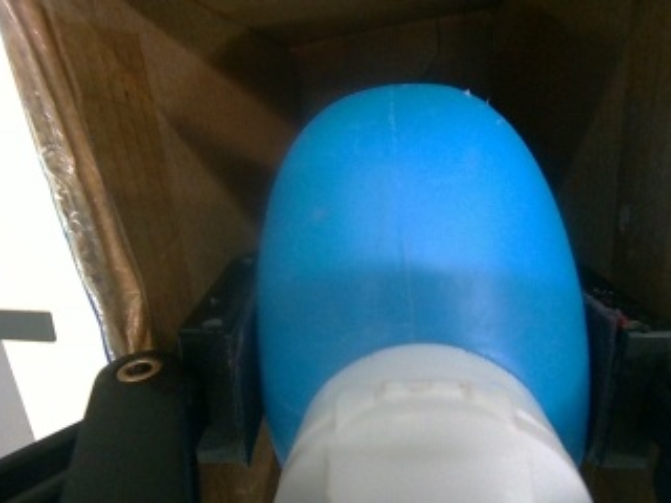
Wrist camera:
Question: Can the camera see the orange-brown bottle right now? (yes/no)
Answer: No

Question: Give a pixel on a blue bottle, and its distance along the optical axis in cm.
Answer: (416, 260), 6.9 centimeters

Question: Checking: how far is the spot at (122, 198) from my camera right now? Report lengths in cm. Digits only.
Answer: 8.2

Question: From where this photo was taken, how far away is the spot at (399, 338)? Report lengths in cm. Digits only.
Answer: 6.9

